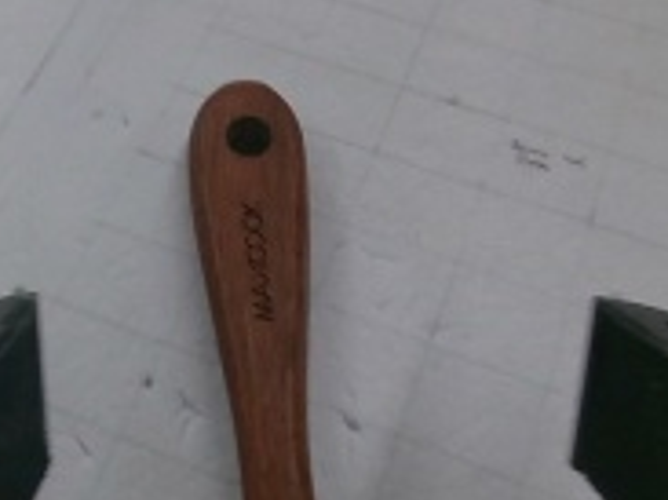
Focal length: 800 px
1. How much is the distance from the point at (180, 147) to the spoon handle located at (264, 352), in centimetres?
5.7 cm.
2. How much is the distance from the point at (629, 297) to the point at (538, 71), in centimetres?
5.9 cm.
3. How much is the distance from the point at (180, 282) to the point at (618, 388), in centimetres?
9.2 cm.
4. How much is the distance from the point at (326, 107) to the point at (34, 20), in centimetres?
7.5 cm.
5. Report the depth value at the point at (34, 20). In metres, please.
0.190 m.
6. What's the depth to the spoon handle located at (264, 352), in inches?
5.6 in.
